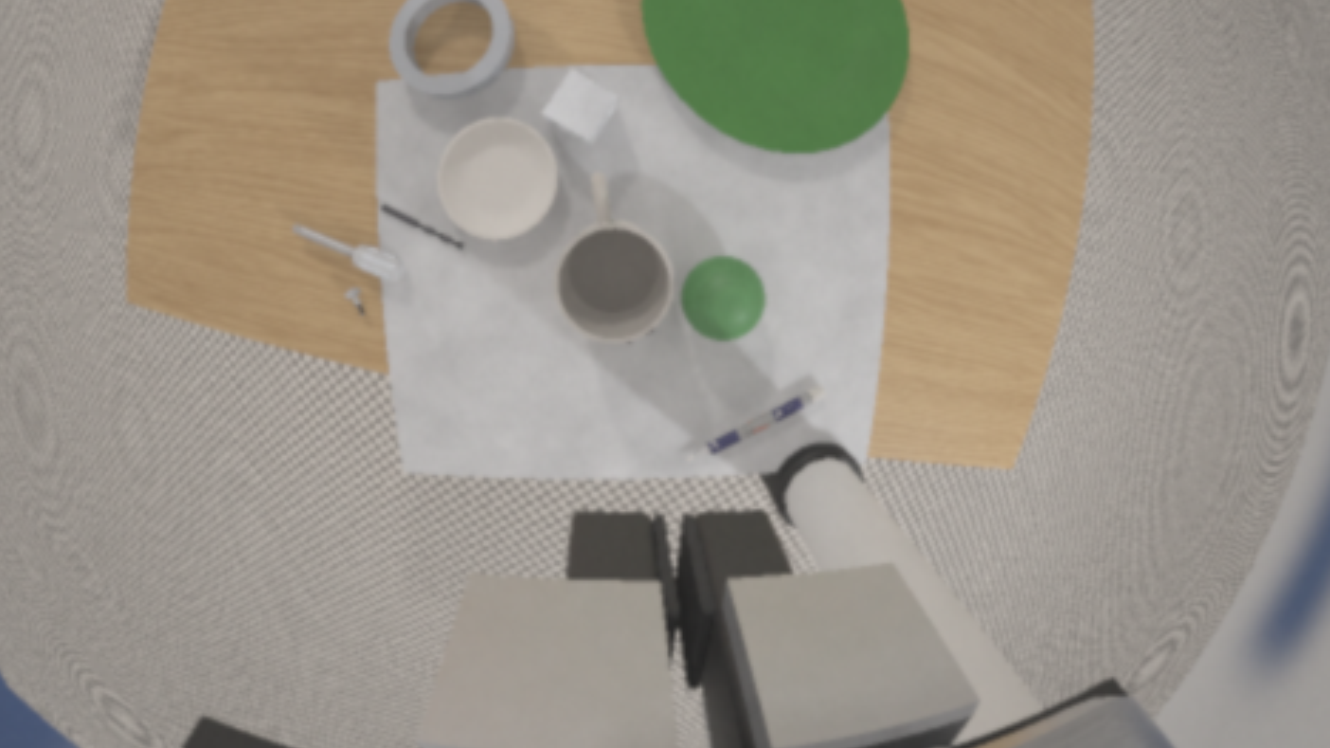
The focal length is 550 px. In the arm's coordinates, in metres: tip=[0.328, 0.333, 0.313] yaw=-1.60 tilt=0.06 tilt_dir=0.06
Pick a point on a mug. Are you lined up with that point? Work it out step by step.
Mug: pixel (612, 277)
Going straight down, the gripper lands at: (622, 274)
Gap right in the picture ≈ -0.008 m
Gap up in the picture ≈ -0.003 m
Picture right, in the arm's axes = (cos(yaw), sin(yaw)) = (cos(-1.60), sin(-1.60)) = (-0.029, -1.000)
Picture up, in the arm's axes = (-sin(yaw), cos(yaw)) = (1.000, -0.029)
Move = gap right × picture right + gap up × picture up = -0.008 × (-0.029, -1.000) + (-0.003) × (1.000, -0.029) = (-0.003, 0.008) m
New position = tip + move = (0.328, 0.333) + (-0.003, 0.008) = (0.325, 0.341) m
Distance to move = √((-0.003)² + 0.008²) = 0.009 m
Lined up (within 0.02 m)? 0.009 < 0.02, so yes
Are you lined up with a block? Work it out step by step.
Block: pixel (581, 106)
Going straight down, the gripper lands at: (622, 274)
Gap right in the picture ≈ -0.035 m
Gap up in the picture ≈ 0.129 m
Picture right, in the arm's axes = (cos(yaw), sin(yaw)) = (cos(-1.60), sin(-1.60)) = (-0.029, -1.000)
Picture up, in the arm's axes = (-sin(yaw), cos(yaw)) = (1.000, -0.029)
Move = gap right × picture right + gap up × picture up = -0.035 × (-0.029, -1.000) + 0.129 × (1.000, -0.029) = (0.130, 0.031) m
New position = tip + move = (0.328, 0.333) + (0.130, 0.031) = (0.458, 0.364) m
Distance to move = √(0.130² + 0.031²) = 0.134 m
Lined up (within 0.02 m)? 0.134 ≥ 0.02, so no
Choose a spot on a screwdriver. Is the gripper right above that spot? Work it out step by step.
Screwdriver: pixel (362, 254)
Going straight down, the gripper lands at: (622, 274)
Gap right in the picture ≈ -0.218 m
Gap up in the picture ≈ 0.014 m
Picture right, in the arm's axes = (cos(yaw), sin(yaw)) = (cos(-1.60), sin(-1.60)) = (-0.029, -1.000)
Picture up, in the arm's axes = (-sin(yaw), cos(yaw)) = (1.000, -0.029)
Move = gap right × picture right + gap up × picture up = -0.218 × (-0.029, -1.000) + 0.014 × (1.000, -0.029) = (0.020, 0.218) m
New position = tip + move = (0.328, 0.333) + (0.020, 0.218) = (0.348, 0.551) m
Distance to move = √(0.020² + 0.218²) = 0.219 m
Lined up (within 0.02 m)? 0.219 ≥ 0.02, so no
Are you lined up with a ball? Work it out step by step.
Ball: pixel (723, 297)
Going straight down, the gripper lands at: (622, 274)
Gap right in the picture ≈ 0.071 m
Gap up in the picture ≈ -0.007 m
Picture right, in the arm's axes = (cos(yaw), sin(yaw)) = (cos(-1.60), sin(-1.60)) = (-0.029, -1.000)
Picture up, in the arm's axes = (-sin(yaw), cos(yaw)) = (1.000, -0.029)
Move = gap right × picture right + gap up × picture up = 0.071 × (-0.029, -1.000) + (-0.007) × (1.000, -0.029) = (-0.009, -0.071) m
New position = tip + move = (0.328, 0.333) + (-0.009, -0.071) = (0.319, 0.262) m
Distance to move = √((-0.009)² + (-0.071)²) = 0.072 m
Lined up (within 0.02 m)? 0.072 ≥ 0.02, so no
